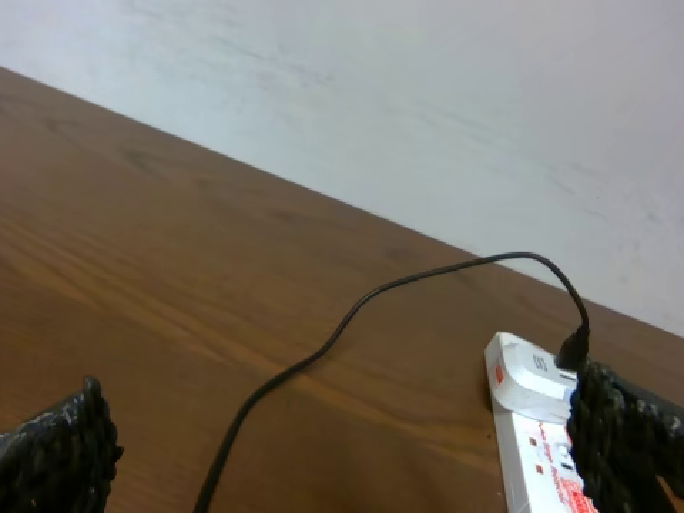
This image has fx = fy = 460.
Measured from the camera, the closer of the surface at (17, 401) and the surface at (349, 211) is the surface at (17, 401).
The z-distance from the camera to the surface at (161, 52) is 58.8 cm.
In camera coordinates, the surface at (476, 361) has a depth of 42.0 cm.
